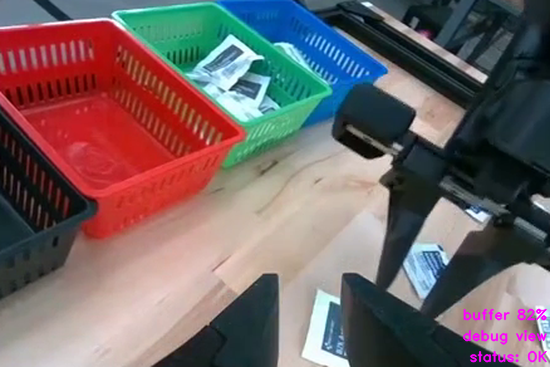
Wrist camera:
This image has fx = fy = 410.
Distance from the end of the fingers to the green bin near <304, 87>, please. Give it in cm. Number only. 27.6
